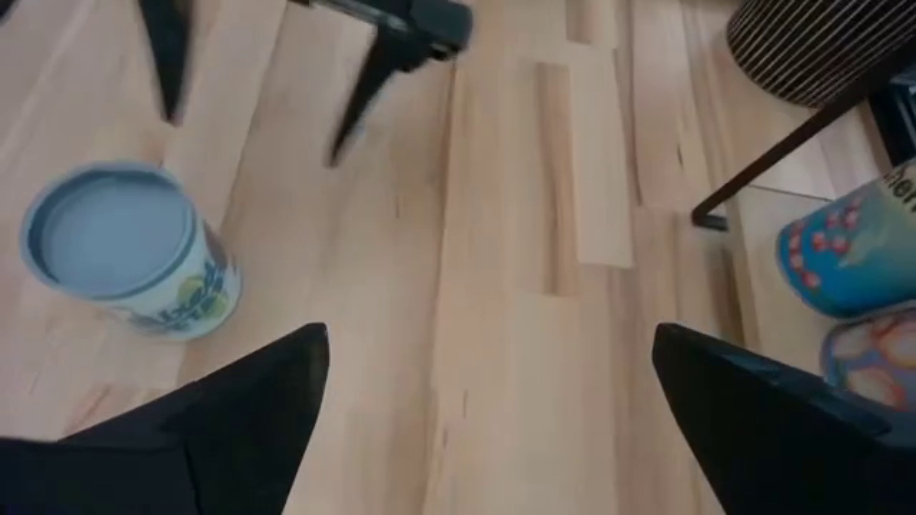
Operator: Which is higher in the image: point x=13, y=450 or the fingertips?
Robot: the fingertips
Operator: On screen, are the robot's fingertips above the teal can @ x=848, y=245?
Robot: no
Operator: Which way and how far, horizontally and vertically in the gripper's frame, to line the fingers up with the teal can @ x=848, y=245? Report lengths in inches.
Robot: right by 8.0 in; down by 1.0 in
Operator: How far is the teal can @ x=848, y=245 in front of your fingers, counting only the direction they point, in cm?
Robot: 14.0 cm
